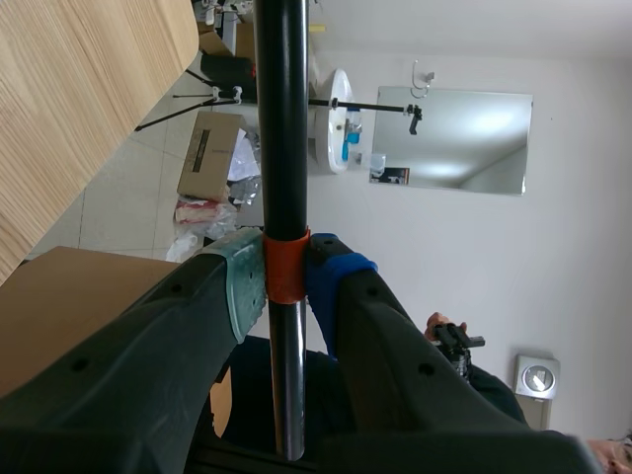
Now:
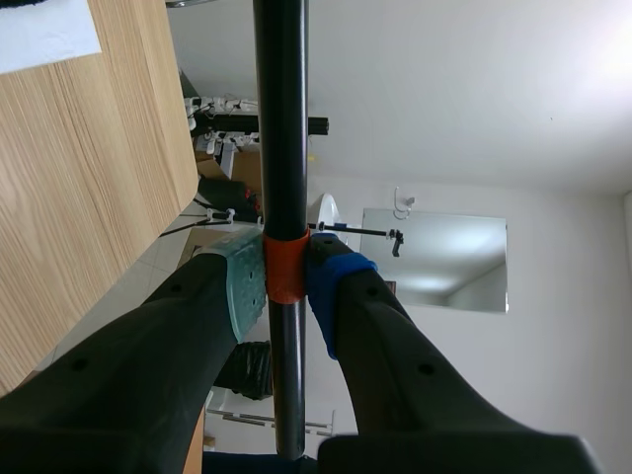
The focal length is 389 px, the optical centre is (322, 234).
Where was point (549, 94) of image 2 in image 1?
out of view
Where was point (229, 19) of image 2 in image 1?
out of view
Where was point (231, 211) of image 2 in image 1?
[238, 89]
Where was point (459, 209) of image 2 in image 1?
[483, 86]
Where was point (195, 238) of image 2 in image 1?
[202, 122]
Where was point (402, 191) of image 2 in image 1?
[421, 65]
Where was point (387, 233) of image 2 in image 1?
[405, 109]
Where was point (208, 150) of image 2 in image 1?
[208, 20]
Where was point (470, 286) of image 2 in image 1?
[487, 171]
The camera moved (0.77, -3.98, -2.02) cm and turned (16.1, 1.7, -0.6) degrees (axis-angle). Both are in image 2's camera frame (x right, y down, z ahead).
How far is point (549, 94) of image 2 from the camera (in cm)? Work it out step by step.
Match in image 1: out of view, so can't triangulate
Depth ~ 167.1 cm
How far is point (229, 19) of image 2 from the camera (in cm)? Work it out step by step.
Match in image 1: out of view, so can't triangulate
Depth ~ 149.9 cm
